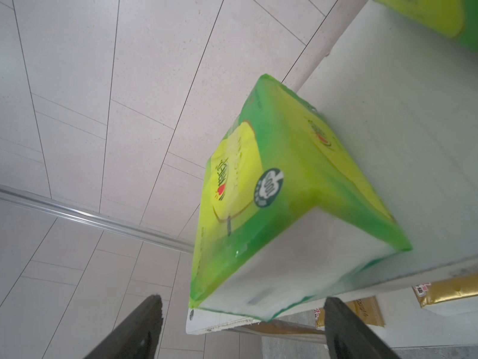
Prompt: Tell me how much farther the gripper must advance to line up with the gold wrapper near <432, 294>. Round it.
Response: Approx. 10cm.

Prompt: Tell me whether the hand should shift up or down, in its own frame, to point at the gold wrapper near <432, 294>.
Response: Down.

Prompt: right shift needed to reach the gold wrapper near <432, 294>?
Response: Yes.

